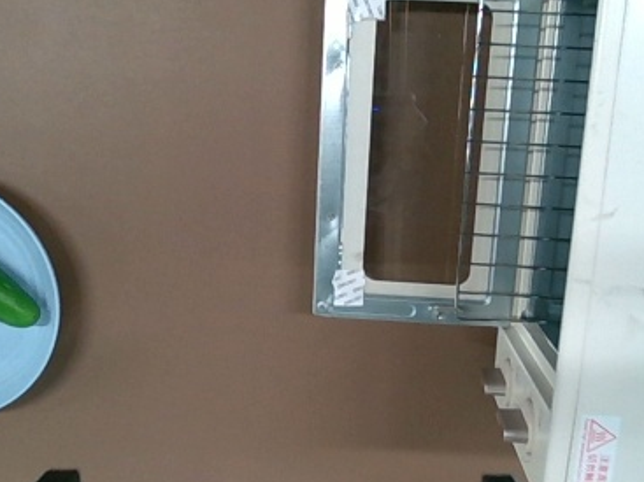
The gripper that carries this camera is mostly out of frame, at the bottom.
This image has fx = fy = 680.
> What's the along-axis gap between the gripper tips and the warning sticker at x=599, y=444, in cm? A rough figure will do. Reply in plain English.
The fingertips would come level with the warning sticker at x=599, y=444 after a forward move of 23 centimeters.
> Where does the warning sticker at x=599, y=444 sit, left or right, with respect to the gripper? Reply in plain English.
Relative to my fingers, the warning sticker at x=599, y=444 is on my right.
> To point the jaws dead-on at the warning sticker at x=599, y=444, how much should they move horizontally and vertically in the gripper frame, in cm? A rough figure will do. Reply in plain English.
The alignment correction needed for the warning sticker at x=599, y=444 in gripper coordinates is 16 centimeters to the right and 10 centimeters down.
